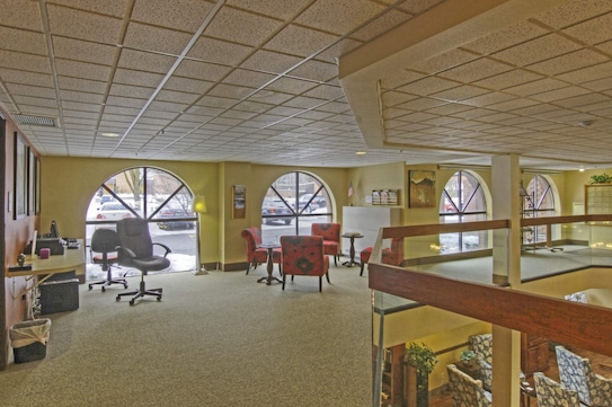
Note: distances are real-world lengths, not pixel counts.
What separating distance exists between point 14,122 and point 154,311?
2.94 metres

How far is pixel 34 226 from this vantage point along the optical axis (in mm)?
5823

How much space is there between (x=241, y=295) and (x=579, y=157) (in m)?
6.98

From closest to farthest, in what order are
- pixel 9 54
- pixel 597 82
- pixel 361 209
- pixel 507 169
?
pixel 9 54
pixel 597 82
pixel 507 169
pixel 361 209

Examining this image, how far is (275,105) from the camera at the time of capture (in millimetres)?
3175

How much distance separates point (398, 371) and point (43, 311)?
4965 millimetres

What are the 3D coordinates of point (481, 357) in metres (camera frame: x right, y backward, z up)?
(3.13, -6.48, -2.75)

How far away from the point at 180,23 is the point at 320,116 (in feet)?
6.78

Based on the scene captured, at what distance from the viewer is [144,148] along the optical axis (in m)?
5.92

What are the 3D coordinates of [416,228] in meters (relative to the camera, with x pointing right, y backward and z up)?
(1.02, -3.34, -0.23)

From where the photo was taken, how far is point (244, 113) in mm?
3468

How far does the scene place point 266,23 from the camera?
65.9 inches

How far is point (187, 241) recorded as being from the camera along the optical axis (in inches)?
335

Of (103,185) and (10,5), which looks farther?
(103,185)

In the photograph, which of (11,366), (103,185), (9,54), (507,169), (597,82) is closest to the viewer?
(9,54)

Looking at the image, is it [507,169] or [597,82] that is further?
[507,169]

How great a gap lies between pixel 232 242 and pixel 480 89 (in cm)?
653

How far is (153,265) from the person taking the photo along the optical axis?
5.56 m

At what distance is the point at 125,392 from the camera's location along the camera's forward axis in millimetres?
3007

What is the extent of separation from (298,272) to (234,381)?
3.40 metres

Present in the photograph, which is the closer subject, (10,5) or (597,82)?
(10,5)

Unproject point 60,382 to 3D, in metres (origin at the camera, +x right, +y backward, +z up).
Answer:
(-2.14, -3.15, -1.56)

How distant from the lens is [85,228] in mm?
7173
